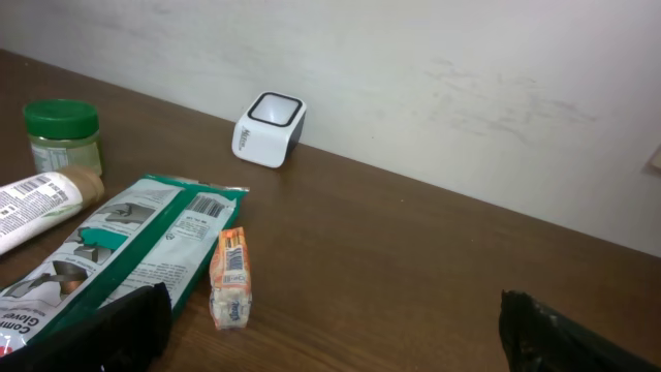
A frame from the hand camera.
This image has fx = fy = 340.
**What's the grasp width for the orange-red packet at pixel (230, 303)?
A) 3.0 cm
B) 5.7 cm
C) 10.6 cm
D) 1.6 cm**
A) 3.0 cm

**Which is farther out, the green cap at pixel (60, 119) or the orange-red packet at pixel (230, 303)?
A) the orange-red packet
B) the green cap**
B) the green cap

**Give an estimate of the overall length of the orange-red packet at pixel (230, 303).
A) 3.8 cm
B) 8.4 cm**
B) 8.4 cm

